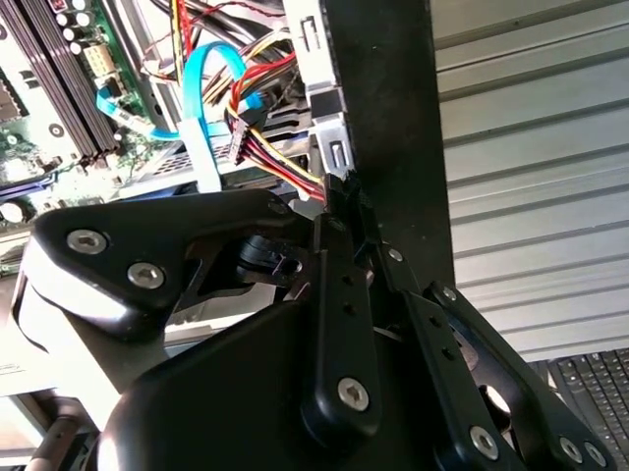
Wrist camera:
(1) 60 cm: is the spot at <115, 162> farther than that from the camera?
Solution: nope
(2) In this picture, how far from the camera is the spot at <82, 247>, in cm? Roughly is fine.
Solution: ~7 cm
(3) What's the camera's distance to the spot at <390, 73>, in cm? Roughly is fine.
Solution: ~14 cm
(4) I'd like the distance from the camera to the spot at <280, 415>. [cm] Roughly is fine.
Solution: ~6 cm
